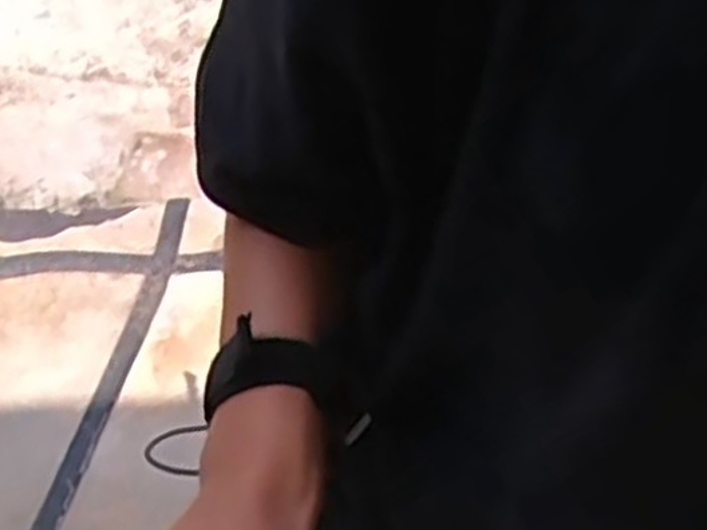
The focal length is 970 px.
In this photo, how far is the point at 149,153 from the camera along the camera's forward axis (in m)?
2.47

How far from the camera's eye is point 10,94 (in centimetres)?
256.1

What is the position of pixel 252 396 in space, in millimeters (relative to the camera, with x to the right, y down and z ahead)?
(-39, 51, 378)

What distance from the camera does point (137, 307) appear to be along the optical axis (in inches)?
66.10

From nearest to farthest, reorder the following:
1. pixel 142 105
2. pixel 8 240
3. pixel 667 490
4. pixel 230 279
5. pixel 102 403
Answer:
pixel 667 490
pixel 230 279
pixel 102 403
pixel 8 240
pixel 142 105

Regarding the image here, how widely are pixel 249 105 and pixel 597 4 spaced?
151 mm

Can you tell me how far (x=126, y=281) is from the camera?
1.73m

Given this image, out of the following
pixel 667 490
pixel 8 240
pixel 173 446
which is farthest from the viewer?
pixel 8 240

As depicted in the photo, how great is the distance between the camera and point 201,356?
5.375 feet

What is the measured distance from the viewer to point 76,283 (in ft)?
5.72

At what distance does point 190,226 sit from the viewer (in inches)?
71.40

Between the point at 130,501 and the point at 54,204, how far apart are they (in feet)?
3.99

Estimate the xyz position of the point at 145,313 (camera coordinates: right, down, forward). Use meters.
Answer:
(-0.364, 0.082, 1.683)

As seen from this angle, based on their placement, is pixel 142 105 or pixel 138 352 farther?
pixel 142 105

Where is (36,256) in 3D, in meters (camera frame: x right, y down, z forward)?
(-0.590, -0.024, 1.767)

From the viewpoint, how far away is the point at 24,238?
1783mm

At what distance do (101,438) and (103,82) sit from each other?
1350 mm

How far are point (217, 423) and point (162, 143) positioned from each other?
217.7cm

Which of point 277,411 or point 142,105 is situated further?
point 142,105

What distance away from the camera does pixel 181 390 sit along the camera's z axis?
1.59 meters

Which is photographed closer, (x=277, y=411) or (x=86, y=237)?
(x=277, y=411)

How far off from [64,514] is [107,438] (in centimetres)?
14.8

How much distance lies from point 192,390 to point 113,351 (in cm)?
16.4
